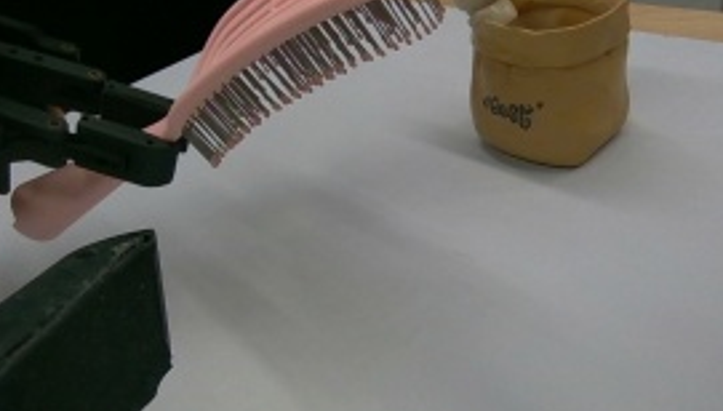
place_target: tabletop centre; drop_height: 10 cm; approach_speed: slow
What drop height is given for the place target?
10 cm
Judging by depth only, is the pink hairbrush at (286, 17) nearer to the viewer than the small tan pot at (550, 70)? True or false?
True.
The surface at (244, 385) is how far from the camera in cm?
23.7 centimetres.
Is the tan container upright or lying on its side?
Upright
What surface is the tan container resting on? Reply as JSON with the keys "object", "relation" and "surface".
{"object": "tan container", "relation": "on", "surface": "white tabletop"}
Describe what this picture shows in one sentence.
A dark robotic gripper holds a pink hairbrush above a white tabletop, with a tan pot-like container standing further back.
